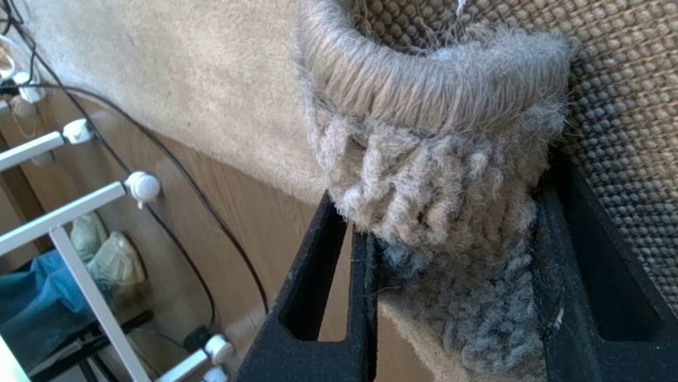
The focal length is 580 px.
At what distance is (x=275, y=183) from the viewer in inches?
24.49

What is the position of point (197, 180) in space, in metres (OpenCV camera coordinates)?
(-0.191, -0.014, 0.825)

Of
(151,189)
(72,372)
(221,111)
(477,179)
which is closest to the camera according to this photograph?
(477,179)

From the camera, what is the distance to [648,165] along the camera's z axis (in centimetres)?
12.6

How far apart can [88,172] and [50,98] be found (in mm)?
170

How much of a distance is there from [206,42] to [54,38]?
0.559 m

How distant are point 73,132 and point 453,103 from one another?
1.177 m

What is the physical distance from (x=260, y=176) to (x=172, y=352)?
3.362 ft

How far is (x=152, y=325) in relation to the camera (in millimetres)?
1646

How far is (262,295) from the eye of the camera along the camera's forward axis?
87.4 centimetres

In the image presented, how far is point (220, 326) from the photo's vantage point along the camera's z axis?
113.9 cm

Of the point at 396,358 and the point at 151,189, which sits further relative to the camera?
the point at 151,189

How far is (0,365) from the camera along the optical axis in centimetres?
109.1

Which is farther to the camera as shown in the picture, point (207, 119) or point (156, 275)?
point (156, 275)

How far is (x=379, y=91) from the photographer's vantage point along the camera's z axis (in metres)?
0.110

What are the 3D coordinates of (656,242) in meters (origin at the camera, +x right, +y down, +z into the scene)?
(0.074, 0.012, 0.128)

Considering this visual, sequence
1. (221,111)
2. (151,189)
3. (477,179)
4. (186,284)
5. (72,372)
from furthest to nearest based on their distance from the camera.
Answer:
(72,372)
(186,284)
(151,189)
(221,111)
(477,179)

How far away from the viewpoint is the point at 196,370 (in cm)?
117.0

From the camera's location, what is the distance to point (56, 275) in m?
1.547

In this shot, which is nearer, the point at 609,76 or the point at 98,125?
the point at 609,76

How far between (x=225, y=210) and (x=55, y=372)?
44.62 inches

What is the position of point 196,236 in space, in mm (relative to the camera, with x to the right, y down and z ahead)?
(-225, 74, 966)

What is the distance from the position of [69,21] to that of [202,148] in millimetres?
334
